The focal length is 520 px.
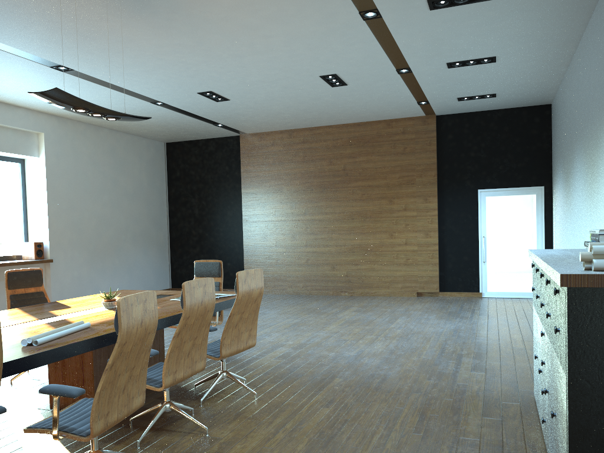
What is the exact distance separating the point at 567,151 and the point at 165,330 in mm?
6595

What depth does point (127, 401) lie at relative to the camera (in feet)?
9.91

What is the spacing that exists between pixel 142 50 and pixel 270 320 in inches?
173

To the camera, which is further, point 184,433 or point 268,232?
point 268,232

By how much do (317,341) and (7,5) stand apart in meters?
4.99

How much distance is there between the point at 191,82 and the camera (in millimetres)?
7862

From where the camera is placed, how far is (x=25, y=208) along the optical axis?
9.68m

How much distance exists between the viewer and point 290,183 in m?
11.7

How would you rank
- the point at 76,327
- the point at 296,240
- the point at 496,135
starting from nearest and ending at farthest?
the point at 76,327, the point at 496,135, the point at 296,240

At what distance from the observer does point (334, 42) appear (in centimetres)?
635

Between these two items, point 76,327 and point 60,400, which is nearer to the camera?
point 76,327

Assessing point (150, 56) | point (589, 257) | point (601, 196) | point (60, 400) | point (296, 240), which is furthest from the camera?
point (296, 240)

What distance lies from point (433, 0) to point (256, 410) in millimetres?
4266

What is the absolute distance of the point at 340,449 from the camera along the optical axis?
3.43m

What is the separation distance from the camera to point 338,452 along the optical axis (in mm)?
3397

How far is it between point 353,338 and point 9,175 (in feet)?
22.7

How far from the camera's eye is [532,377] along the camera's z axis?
494 cm

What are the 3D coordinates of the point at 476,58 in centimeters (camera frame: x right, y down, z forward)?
(236, -261, 708)

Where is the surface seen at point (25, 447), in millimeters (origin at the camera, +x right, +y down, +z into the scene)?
(-1914, 1363, 3620)

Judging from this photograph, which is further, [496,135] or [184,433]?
[496,135]

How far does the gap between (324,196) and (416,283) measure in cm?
273

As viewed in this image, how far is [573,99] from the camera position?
7207mm

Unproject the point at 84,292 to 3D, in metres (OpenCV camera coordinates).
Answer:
(-4.31, 0.84, 10.37)
